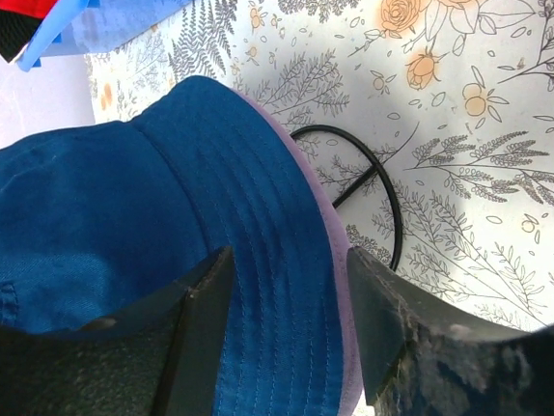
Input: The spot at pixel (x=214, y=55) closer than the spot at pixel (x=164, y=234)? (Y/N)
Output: N
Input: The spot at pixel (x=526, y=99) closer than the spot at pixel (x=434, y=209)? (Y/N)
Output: Y
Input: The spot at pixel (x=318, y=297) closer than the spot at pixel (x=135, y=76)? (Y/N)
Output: Y
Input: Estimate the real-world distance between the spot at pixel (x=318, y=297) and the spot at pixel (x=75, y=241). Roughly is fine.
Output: about 10 cm
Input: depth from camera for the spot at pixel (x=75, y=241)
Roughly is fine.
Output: about 14 cm
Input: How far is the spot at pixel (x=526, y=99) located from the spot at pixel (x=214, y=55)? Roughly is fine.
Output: about 29 cm
